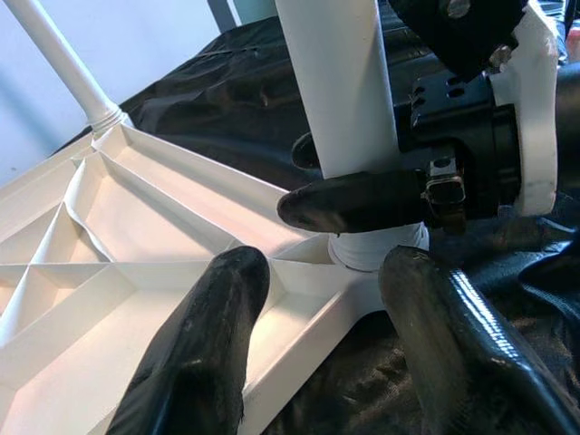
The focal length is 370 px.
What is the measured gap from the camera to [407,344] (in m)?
0.08

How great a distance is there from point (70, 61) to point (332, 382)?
0.47 m

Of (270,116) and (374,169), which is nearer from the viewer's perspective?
(374,169)

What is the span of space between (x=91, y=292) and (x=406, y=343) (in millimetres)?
216

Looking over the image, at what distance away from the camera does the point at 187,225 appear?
27.9 centimetres

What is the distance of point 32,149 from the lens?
0.64 m

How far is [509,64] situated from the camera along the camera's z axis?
113 mm

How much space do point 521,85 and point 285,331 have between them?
146 mm

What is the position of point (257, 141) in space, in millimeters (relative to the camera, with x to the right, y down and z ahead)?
(-36, -75, 373)

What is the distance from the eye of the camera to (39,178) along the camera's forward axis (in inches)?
16.90

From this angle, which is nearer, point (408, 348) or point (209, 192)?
point (408, 348)

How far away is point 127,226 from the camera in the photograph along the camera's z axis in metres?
0.32

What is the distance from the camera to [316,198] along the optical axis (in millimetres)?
155

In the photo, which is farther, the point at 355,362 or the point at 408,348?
the point at 355,362

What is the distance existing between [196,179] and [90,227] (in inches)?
4.16

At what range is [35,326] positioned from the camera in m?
0.22

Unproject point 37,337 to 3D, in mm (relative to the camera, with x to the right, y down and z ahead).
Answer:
(-154, 73, 223)

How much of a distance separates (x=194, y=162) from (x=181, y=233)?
7.6cm

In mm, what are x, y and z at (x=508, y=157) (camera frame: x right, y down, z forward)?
(72, -20, 124)

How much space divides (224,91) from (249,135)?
121 mm

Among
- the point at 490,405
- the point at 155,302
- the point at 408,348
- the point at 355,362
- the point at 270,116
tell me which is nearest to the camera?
the point at 490,405

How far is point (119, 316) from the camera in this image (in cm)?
23.9

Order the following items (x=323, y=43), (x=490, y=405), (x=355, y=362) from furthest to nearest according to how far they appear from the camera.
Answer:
(x=355, y=362), (x=323, y=43), (x=490, y=405)
